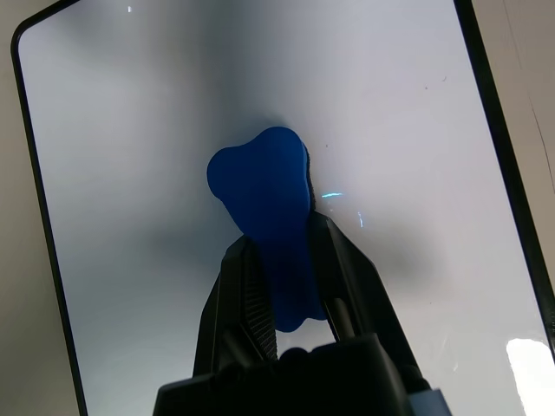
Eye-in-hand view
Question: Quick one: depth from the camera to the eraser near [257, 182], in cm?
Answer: That's 13.0 cm.

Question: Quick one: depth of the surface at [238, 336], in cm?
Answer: That's 9.0 cm.

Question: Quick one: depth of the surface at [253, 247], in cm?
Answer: That's 12.8 cm.

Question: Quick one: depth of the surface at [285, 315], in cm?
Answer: That's 13.3 cm.

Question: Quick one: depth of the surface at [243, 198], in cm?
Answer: That's 13.2 cm.

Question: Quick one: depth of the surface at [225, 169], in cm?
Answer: That's 13.2 cm.

